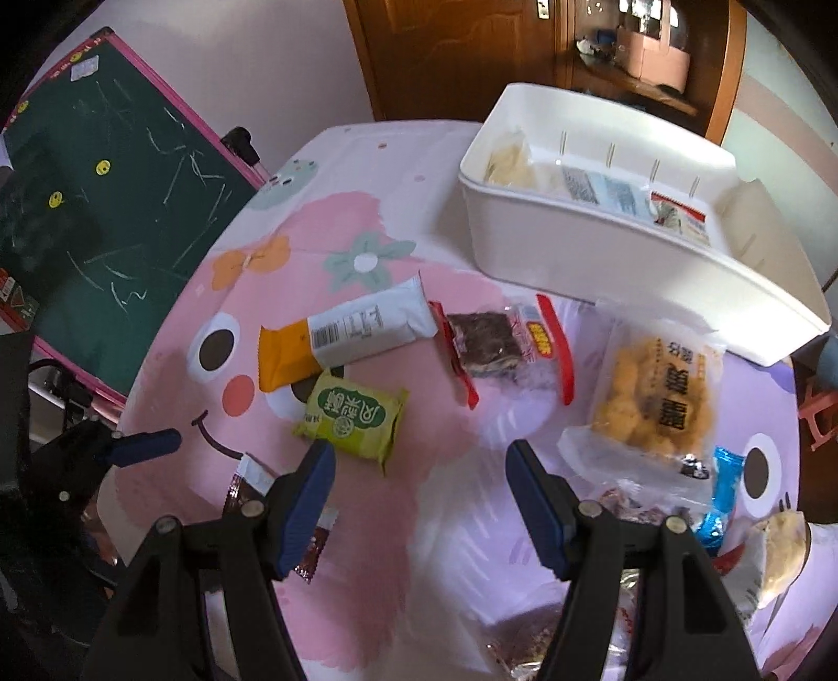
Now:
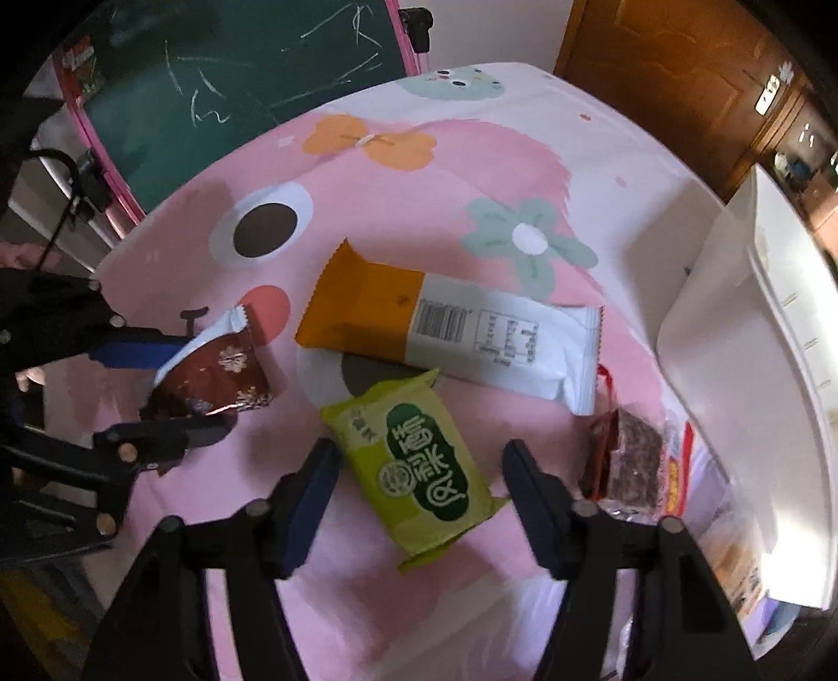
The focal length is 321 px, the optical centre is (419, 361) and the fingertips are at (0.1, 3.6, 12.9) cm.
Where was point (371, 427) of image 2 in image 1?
[315, 415]
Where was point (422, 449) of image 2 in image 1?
[343, 403]
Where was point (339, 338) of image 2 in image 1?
[282, 376]
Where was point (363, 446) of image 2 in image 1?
[318, 426]
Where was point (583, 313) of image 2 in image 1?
[410, 281]
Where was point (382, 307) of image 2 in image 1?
[294, 347]
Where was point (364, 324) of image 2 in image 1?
[290, 361]
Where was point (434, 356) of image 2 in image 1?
[332, 354]
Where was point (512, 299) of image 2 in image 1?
[359, 301]
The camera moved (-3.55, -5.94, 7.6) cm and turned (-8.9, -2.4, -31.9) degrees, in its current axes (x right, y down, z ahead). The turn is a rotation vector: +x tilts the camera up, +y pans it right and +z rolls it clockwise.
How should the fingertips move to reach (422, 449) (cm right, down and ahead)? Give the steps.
In image 1: (343, 403)
Lens distortion: small
With the camera's turn undone = (343, 403) rotated by (8.9, 2.4, 31.9) degrees = (359, 313)
Parallax in y = 313 - 449 = -136 px
Pixels from centre = 313 - 361 = -48 px
Depth = (focal length * move down - pixels from centre * move ahead) / parallax = (321 * (-5.94) - (-48) * 7.6) / (-136) = (-1906.74 - (-364.8)) / (-136) = -1541.94 / (-136) = 11.3 cm
Right of the camera = (x - centre x) * depth / focal length = (422 - 419) * 11.3 / 321 = 0.1 cm
Down from the camera = (y - centre y) * depth / focal length = (449 - 361) * 11.3 / 321 = 3.1 cm
From the fingertips = (right, down, depth) - fingertips = (0.1, 3.1, 11.3) - (0.1, 3.6, 12.9) = (0.0, -0.5, -1.6) cm
Between the fingers? yes
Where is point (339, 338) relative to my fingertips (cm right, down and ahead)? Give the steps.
In image 1: (282, 376)
Lens distortion: small
With the camera's turn undone = (282, 376) rotated by (8.9, 2.4, 31.9) degrees = (321, 257)
Parallax in y = 257 - 338 = -81 px
Pixels from centre = 257 - 361 = -104 px
Depth = (focal length * move down - pixels from centre * move ahead) / parallax = (321 * (-5.94) - (-104) * 7.6) / (-81) = (-1906.74 - (-790.4)) / (-81) = -1116.34 / (-81) = 13.8 cm
Right of the camera = (x - centre x) * depth / focal length = (339 - 419) * 13.8 / 321 = -3.4 cm
Down from the camera = (y - centre y) * depth / focal length = (338 - 361) * 13.8 / 321 = -1.0 cm
From the fingertips = (right, down, depth) - fingertips = (-3.4, -1.0, 13.8) - (0.1, 3.6, 12.9) = (-3.5, -4.6, 0.9) cm
Between the fingers? no
